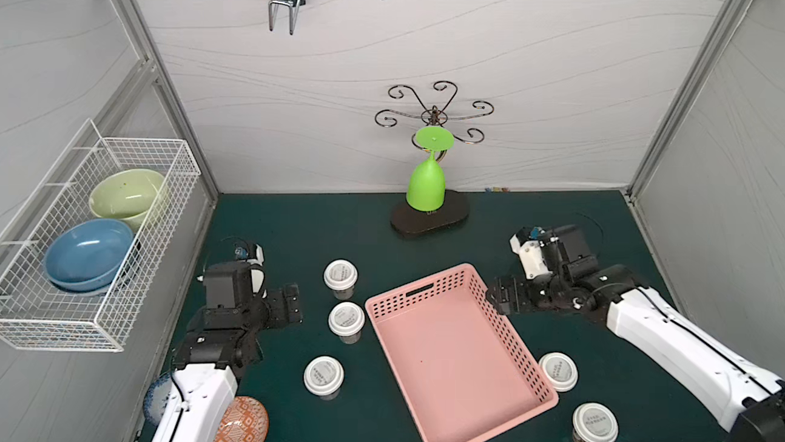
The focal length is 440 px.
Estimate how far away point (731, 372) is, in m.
0.463
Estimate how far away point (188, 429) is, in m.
0.468
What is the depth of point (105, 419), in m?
0.809
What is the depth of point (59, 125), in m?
0.722
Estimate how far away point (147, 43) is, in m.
0.914
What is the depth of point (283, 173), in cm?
122.9
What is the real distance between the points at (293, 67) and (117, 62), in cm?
33.8
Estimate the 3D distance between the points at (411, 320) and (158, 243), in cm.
52.4
